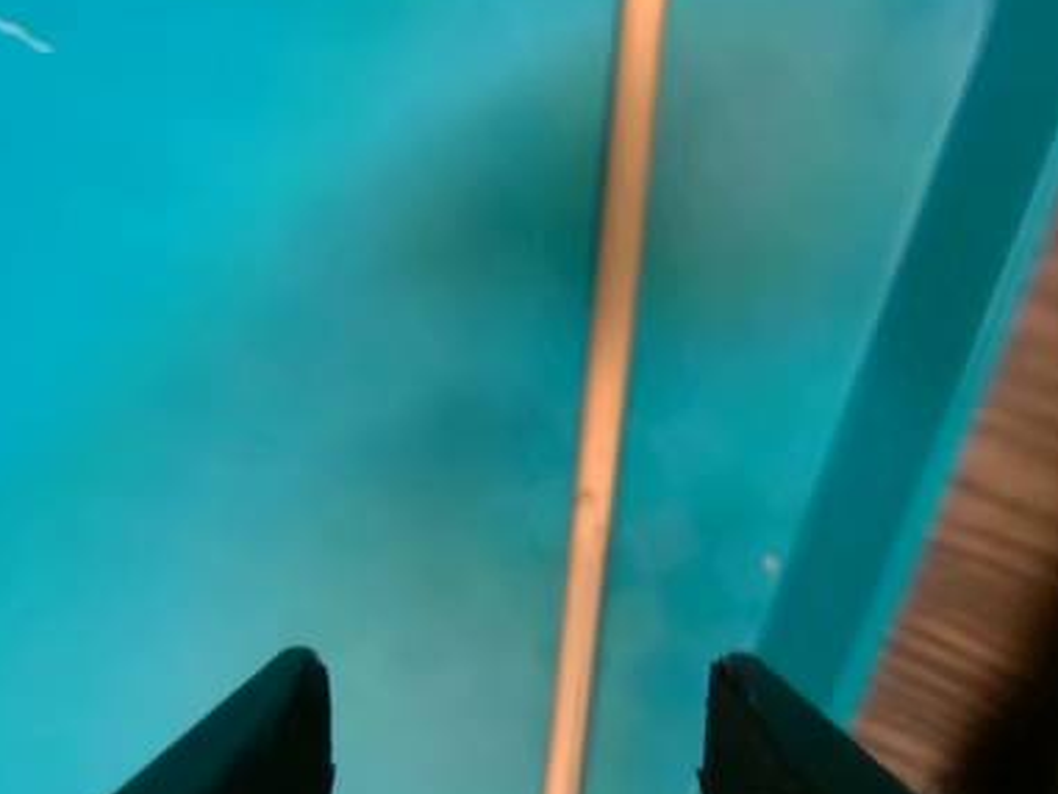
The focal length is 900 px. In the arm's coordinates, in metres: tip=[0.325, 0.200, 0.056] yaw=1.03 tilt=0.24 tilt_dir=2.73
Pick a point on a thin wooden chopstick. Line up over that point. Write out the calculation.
Thin wooden chopstick: at (606, 315)
Spot straight below the gripper: (526, 499)
Error right in the image ≈ 0.013 m
Error up in the image ≈ 0.032 m
Image right, in the arm's axes = (cos(yaw), sin(yaw)) = (cos(1.03), sin(1.03)) = (0.515, 0.857)
Image up, in the arm's axes = (-sin(yaw), cos(yaw)) = (-0.857, 0.515)
Move = error right × image right + error up × image up = 0.013 × (0.515, 0.857) + 0.032 × (-0.857, 0.515) = (-0.021, 0.028) m
Target = tip + move = (0.325, 0.200) + (-0.021, 0.028) = (0.304, 0.228) m
Distance to move = √((-0.021)² + 0.028²) = 0.035 m
Lined up before moving (within 0.02 m)? 0.035 ≥ 0.02, so no
